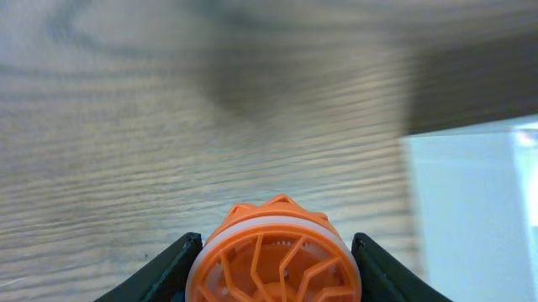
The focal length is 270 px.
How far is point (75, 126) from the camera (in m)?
0.208
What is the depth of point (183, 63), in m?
0.212
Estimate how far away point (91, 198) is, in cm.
21.0
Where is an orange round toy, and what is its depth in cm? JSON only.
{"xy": [275, 257], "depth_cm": 7.8}
